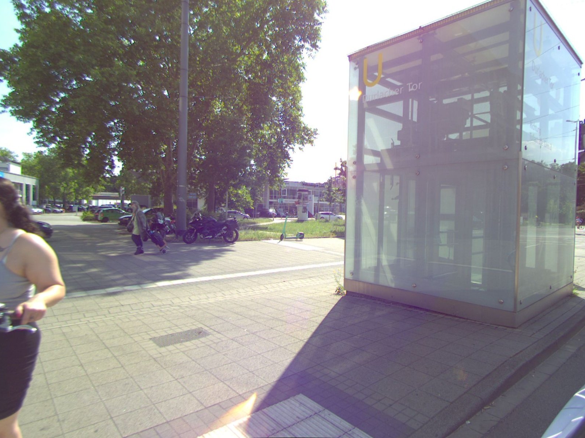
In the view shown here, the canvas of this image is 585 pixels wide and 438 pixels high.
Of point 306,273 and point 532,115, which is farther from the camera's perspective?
point 306,273

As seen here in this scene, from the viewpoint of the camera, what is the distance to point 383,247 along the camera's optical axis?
6007mm

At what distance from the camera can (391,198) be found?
231 inches

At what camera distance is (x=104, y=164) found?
2733 cm

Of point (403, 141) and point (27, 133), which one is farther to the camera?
point (27, 133)

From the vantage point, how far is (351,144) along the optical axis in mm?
6479

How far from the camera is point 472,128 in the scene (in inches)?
193

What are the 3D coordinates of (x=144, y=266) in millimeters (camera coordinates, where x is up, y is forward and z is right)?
(-1101, 8696, -3531)

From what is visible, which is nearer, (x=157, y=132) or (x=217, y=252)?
(x=217, y=252)

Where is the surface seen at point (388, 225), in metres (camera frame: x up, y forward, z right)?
(-0.10, 5.98, 1.59)

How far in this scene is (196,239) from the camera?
14.4m

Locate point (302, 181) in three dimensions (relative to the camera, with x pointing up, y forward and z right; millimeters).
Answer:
(7577, 76575, 2166)

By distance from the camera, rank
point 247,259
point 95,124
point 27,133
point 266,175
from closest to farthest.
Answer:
point 247,259, point 95,124, point 27,133, point 266,175

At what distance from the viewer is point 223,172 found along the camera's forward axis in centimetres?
1659

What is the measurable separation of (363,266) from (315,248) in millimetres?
6874

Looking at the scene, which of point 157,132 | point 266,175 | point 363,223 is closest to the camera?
point 363,223

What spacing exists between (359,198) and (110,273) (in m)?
5.49

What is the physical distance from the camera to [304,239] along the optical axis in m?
15.9

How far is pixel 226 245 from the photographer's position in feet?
42.6

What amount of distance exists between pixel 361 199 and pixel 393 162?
2.78 feet

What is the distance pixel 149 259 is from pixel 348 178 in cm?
608

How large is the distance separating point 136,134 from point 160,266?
12.8 meters

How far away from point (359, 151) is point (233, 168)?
11.7m
